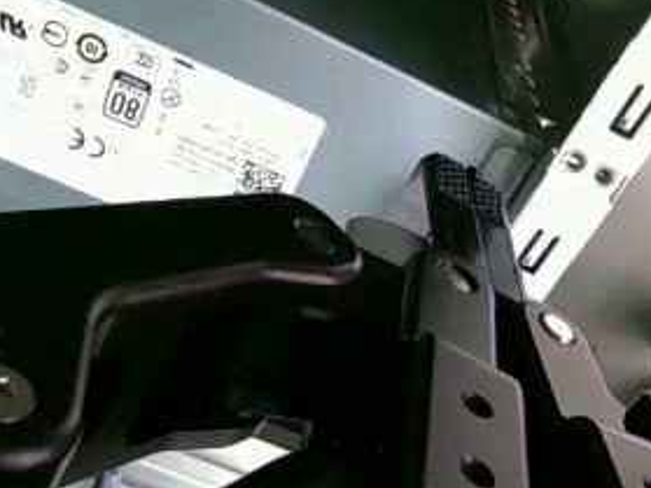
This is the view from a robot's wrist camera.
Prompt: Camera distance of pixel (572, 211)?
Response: 7.7 inches

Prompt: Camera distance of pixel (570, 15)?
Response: 11.3 inches

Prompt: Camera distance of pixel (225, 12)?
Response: 7.8 inches

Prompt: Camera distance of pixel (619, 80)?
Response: 7.1 inches

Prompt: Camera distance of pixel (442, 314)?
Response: 4.4 inches

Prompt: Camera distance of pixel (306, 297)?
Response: 4.4 inches

